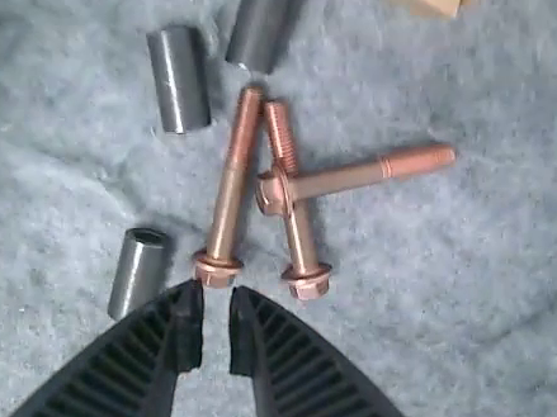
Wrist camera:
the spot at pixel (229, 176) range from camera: 21.3 cm
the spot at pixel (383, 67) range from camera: 21.4 cm
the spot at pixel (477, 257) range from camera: 23.3 cm
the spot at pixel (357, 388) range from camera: 9.7 cm
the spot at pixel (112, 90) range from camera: 21.3 cm
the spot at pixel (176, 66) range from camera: 20.3 cm
